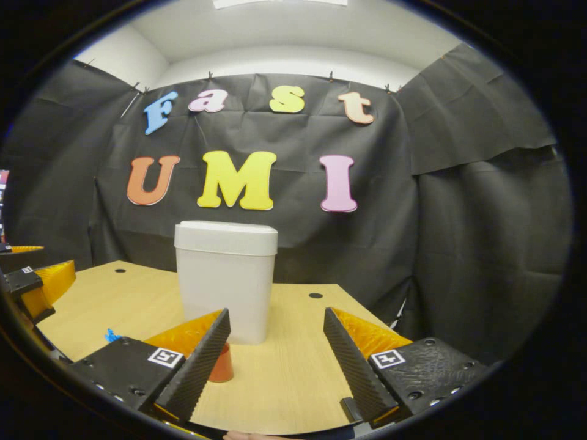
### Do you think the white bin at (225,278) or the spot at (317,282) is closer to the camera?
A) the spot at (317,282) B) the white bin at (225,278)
B)

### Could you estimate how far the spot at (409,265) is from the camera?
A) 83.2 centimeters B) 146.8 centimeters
A)

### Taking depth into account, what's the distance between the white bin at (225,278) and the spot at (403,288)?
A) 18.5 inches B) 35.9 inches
B)

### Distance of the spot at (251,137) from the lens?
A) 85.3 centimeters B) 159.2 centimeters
A)

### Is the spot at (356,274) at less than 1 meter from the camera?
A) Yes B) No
A)

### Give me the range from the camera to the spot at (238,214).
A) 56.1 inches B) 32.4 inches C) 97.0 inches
B)

